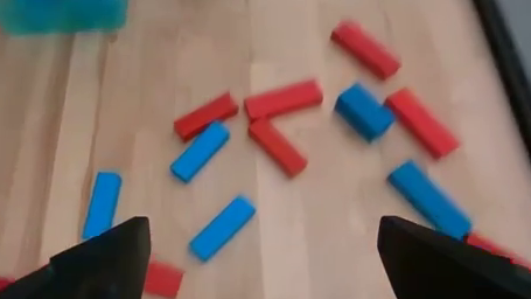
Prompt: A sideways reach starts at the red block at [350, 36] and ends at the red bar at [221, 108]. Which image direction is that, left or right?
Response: left

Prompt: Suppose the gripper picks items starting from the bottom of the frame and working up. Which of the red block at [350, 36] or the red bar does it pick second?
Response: the red block

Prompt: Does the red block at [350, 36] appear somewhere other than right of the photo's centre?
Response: no

